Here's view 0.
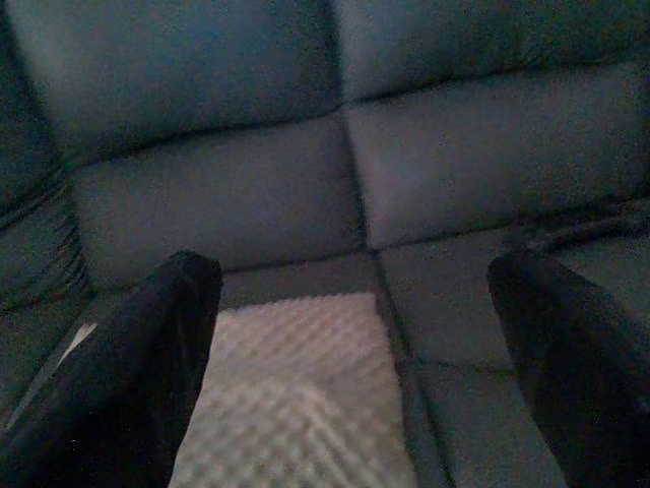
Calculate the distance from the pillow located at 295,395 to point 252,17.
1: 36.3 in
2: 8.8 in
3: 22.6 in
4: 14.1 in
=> 3
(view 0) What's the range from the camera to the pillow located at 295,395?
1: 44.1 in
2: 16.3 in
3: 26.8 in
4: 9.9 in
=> 2
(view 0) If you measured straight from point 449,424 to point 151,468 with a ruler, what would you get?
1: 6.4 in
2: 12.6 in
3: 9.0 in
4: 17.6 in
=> 4
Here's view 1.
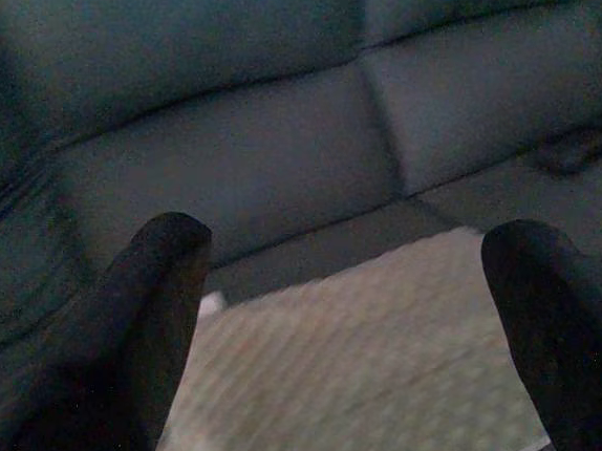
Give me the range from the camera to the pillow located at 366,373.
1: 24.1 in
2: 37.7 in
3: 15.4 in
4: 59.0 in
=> 3
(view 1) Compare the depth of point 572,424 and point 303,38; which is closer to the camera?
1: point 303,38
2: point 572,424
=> 2
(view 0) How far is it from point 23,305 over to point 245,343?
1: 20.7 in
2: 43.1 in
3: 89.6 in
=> 1
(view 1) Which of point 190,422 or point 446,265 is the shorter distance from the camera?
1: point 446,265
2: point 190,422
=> 2
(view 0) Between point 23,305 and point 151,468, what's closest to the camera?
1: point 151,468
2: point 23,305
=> 1
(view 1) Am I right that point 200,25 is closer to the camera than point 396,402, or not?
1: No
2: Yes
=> 1
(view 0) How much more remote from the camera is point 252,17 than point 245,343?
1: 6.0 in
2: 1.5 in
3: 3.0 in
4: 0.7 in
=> 1
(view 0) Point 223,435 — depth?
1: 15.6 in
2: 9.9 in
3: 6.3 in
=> 1
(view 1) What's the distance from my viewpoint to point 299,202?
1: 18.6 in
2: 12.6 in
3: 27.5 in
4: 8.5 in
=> 3
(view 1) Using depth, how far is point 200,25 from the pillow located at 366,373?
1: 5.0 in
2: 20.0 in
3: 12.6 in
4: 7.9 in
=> 2
